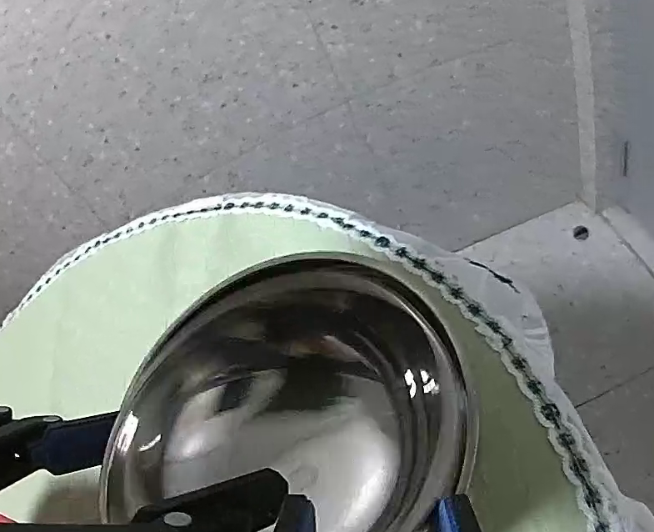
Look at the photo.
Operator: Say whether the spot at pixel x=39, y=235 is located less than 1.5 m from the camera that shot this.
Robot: yes
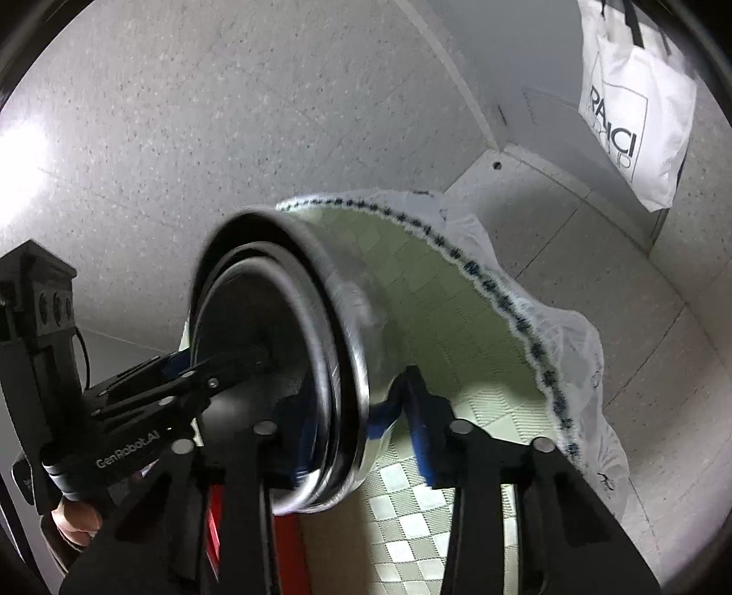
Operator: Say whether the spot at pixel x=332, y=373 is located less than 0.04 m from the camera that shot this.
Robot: no
